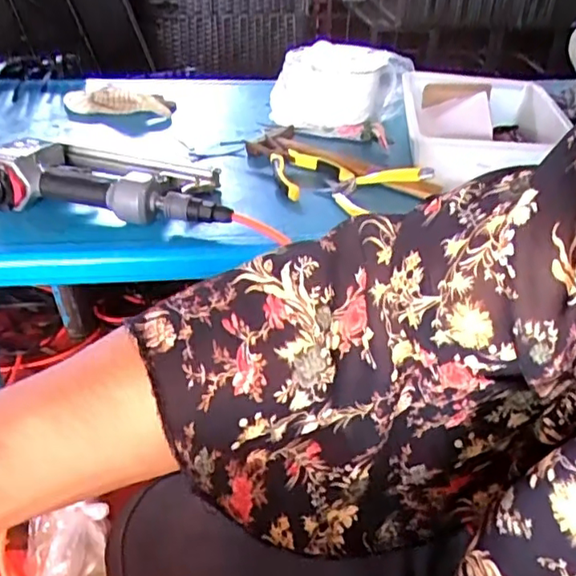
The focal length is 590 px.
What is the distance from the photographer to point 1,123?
3.078 feet

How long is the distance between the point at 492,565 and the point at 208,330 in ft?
0.492

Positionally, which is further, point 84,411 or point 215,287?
point 215,287

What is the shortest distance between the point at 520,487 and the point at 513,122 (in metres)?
0.778

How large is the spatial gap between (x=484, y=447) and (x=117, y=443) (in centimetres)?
20.6

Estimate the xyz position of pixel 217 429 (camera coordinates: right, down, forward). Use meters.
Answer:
(-0.030, 0.060, 0.251)

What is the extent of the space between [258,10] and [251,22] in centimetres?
4.3

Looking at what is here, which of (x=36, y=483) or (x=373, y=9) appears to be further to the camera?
(x=373, y=9)

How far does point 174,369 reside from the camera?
0.762ft

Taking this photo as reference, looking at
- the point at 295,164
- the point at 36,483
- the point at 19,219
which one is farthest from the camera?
the point at 295,164

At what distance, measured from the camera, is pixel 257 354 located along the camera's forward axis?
0.806 feet

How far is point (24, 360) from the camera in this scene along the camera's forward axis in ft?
4.013

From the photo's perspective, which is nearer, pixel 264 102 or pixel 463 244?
pixel 463 244

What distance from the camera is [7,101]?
3.383 ft

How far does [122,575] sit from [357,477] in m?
0.230

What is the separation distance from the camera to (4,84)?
3.873 feet

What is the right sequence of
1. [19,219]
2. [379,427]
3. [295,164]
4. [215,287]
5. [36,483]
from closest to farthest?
[36,483] < [215,287] < [379,427] < [19,219] < [295,164]

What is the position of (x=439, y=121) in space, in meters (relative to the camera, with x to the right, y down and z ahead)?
(0.213, -0.234, 0.829)

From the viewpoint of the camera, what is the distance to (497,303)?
23.2cm

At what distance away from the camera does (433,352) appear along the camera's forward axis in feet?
0.848

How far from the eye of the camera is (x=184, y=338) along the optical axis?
9.38 inches

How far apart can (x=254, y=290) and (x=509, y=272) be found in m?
0.104

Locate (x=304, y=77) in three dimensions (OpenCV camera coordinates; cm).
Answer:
(2.4, -30.7, 86.0)
